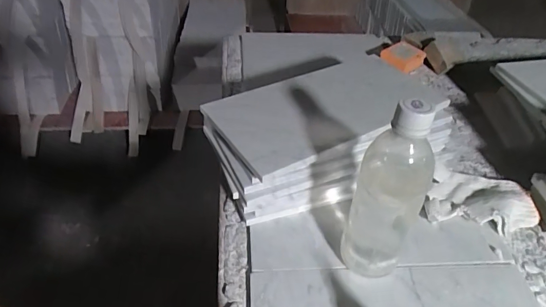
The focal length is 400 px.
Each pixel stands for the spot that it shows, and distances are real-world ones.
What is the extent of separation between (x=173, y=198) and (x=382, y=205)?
1.402m

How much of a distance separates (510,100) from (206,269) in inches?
40.50

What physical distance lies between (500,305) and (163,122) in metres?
1.492

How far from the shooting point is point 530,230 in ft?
1.669

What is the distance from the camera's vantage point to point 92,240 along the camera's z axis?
4.710 ft

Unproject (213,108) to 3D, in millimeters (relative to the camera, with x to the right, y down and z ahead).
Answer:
(-77, -59, 519)

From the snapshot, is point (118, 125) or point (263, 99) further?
point (118, 125)

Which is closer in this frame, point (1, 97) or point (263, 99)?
point (263, 99)

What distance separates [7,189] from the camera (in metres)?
1.600

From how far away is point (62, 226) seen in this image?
1447 mm

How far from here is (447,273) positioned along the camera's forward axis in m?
0.448

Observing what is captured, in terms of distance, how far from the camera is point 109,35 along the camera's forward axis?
5.291 ft

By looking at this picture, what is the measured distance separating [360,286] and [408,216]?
0.106m

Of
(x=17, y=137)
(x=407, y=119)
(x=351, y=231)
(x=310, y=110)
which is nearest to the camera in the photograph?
(x=407, y=119)

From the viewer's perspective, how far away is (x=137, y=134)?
65.34 inches

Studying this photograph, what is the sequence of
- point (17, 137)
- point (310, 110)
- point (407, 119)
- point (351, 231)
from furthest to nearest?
1. point (17, 137)
2. point (310, 110)
3. point (351, 231)
4. point (407, 119)

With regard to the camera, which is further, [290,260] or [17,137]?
[17,137]

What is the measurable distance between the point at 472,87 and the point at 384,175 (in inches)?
19.06

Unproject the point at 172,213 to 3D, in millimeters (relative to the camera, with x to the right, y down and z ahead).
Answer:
(-412, 248, 1642)

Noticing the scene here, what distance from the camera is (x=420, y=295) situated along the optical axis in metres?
0.423

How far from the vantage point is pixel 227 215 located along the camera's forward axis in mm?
515

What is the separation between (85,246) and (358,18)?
174.3 centimetres

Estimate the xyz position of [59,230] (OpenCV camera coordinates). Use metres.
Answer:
(-0.777, 0.279, 1.454)
